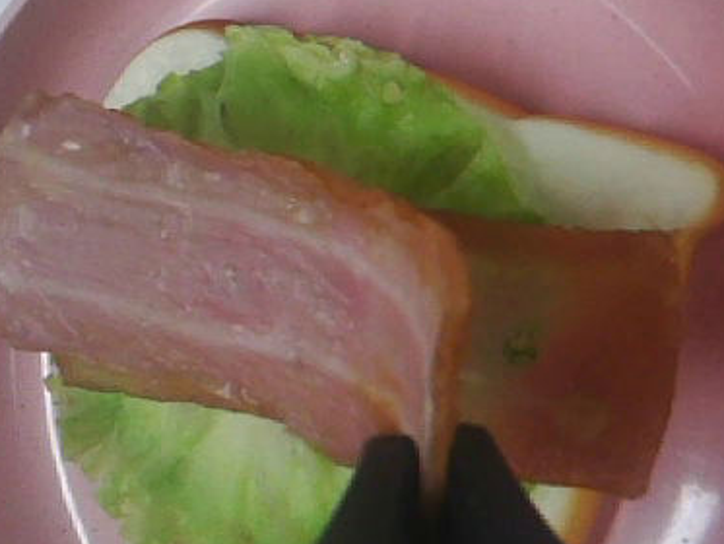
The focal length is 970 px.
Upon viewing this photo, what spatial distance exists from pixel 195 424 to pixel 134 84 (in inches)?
2.87

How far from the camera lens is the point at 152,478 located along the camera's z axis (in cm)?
20.4

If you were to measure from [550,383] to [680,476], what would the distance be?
0.135 feet

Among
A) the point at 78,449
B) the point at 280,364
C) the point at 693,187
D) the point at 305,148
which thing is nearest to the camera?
the point at 280,364

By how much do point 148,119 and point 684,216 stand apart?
0.352 ft

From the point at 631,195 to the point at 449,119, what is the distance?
34 millimetres

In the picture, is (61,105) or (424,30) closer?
(61,105)

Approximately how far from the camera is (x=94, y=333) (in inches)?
5.73

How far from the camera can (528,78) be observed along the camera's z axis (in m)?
0.186

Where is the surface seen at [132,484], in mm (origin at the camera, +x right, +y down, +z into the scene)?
(-47, 44, 206)

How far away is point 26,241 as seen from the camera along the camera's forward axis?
14.8 cm

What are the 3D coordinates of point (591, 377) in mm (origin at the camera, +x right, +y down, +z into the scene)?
(36, 16, 150)

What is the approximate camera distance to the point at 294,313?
5.26 inches

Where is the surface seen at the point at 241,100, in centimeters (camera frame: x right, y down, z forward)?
(-2.3, -3.3, 18.9)

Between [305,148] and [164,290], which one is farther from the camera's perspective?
[305,148]

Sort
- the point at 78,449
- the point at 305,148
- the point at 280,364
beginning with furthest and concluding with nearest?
the point at 78,449
the point at 305,148
the point at 280,364

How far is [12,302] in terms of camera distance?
149 millimetres

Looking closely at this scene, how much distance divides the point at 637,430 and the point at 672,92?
0.201 feet

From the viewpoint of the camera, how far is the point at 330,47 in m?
0.177

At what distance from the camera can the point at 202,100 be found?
0.195 m

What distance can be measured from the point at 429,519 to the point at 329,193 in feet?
0.157

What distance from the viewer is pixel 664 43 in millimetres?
167

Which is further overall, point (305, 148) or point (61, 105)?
point (305, 148)
